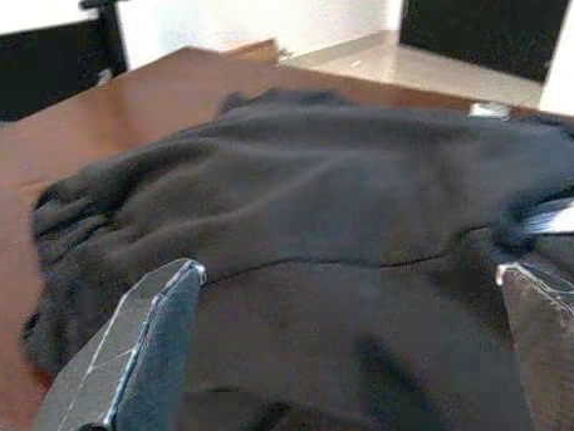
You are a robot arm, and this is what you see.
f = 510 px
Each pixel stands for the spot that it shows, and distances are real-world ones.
I'm wondering how far the spot at (x=72, y=182) is from the spot at (x=165, y=360).
22.5cm
Looking at this photo, is the spot at (x=165, y=360) or the spot at (x=72, y=182) farther from where the picture was taken?
The spot at (x=72, y=182)
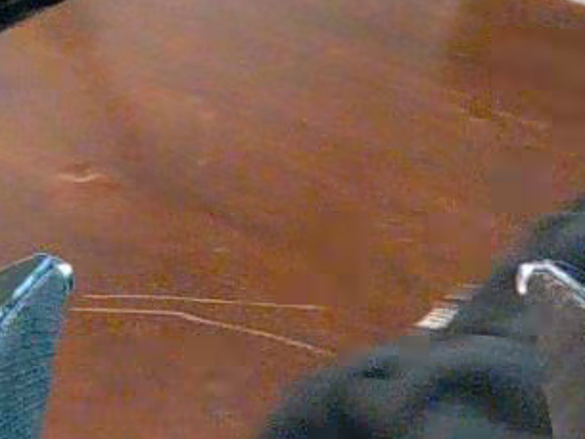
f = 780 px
I'm wondering how far the spot at (x=213, y=388) is from the spot at (x=434, y=83).
31.2cm
Looking at this photo, is the spot at (x=87, y=8) or the spot at (x=4, y=319) farther from where the picture was taken?
The spot at (x=87, y=8)
